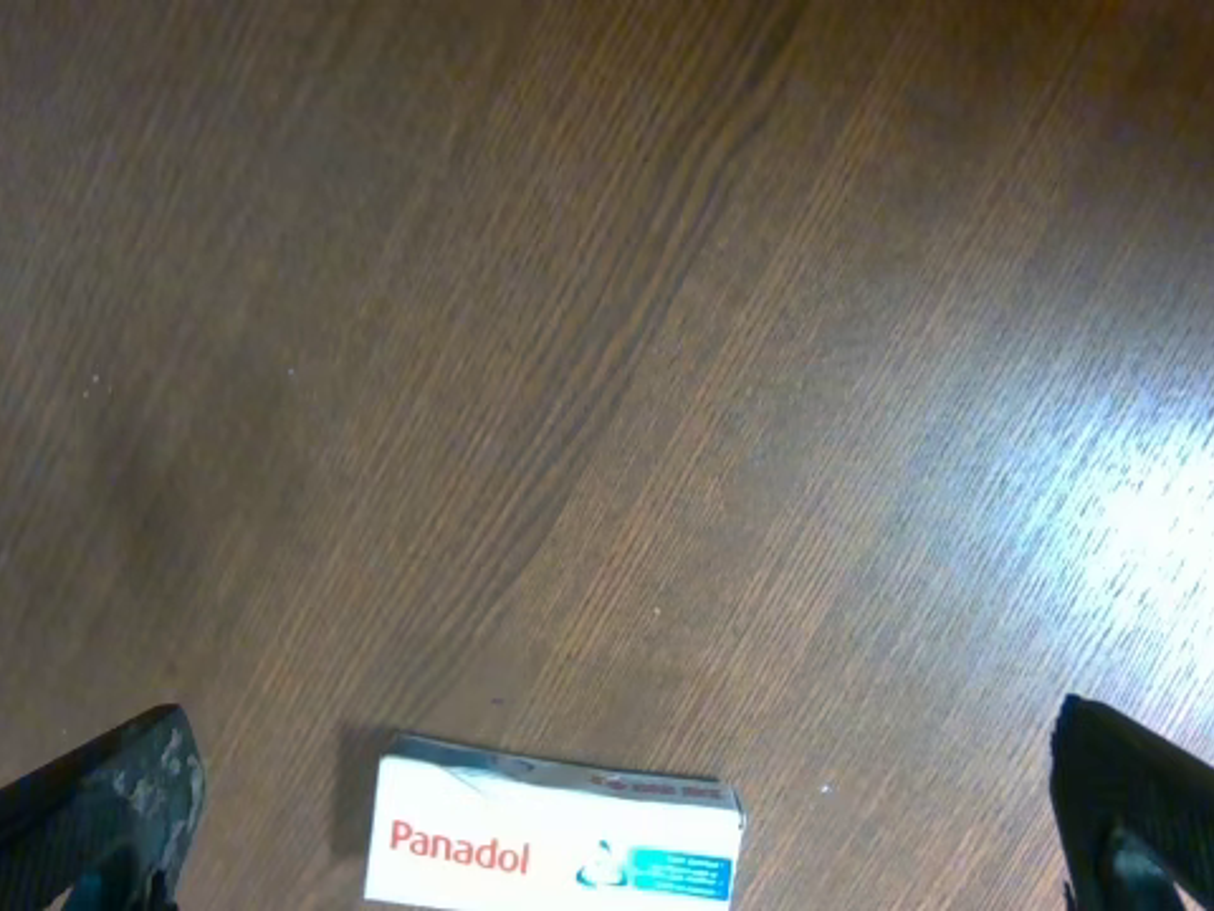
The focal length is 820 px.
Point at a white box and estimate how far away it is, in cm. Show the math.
Pixel: (509, 833)
Edge pixels: (375, 815), (734, 864)
Size in pixels = sqrt((734 - 375)**2 + (864 - 815)**2) = 362 px
True size ~ 11.9 cm
Distance from the camera = focal length * true size / size in pixels = 820 * 11.9 / 362 = 27.0 cm
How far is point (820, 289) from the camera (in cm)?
28.5
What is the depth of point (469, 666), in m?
0.298
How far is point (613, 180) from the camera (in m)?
0.286
